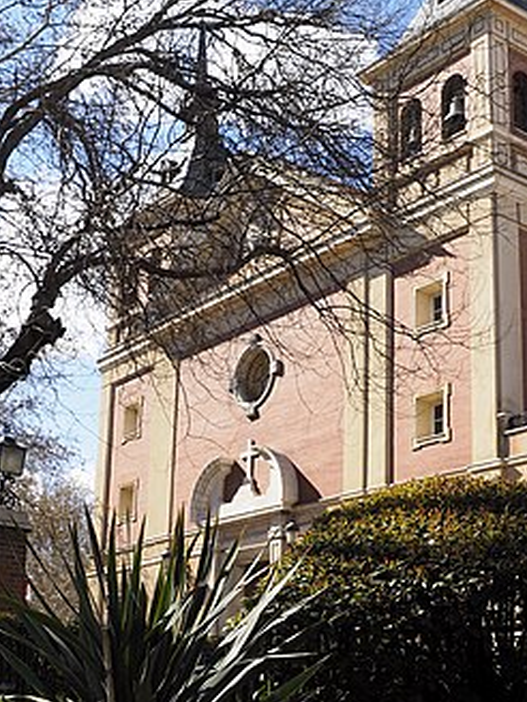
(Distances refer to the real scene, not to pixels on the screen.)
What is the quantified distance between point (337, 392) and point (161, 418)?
8229 millimetres

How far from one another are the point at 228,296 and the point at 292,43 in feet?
15.4

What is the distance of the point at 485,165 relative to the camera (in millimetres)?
27531

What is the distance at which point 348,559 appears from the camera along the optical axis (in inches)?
296

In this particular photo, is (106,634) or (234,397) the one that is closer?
(106,634)

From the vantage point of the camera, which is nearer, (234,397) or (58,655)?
(58,655)

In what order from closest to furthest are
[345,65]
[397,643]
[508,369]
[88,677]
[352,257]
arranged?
[88,677] < [397,643] < [345,65] < [508,369] < [352,257]

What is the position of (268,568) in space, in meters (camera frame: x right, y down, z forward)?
(0.03, 1.24, 7.18)

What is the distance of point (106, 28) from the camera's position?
1268cm

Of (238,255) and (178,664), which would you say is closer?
(178,664)

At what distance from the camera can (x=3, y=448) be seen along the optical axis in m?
17.6

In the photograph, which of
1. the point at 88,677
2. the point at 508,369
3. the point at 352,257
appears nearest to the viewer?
the point at 88,677

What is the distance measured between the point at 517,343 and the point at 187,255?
16209mm

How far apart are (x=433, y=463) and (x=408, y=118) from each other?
18.0 metres

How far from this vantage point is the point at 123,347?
16470 mm

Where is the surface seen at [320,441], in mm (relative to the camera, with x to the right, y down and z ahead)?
(1504, 2408, 33422)

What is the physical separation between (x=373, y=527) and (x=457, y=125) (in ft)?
24.8

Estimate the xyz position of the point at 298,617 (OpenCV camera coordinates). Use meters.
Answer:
(0.20, 1.54, 7.26)

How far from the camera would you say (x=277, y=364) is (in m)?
34.9

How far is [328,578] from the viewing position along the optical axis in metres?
7.42

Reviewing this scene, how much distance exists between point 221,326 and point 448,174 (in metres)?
8.13

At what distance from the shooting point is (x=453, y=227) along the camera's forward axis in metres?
27.5

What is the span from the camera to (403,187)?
12.1 meters
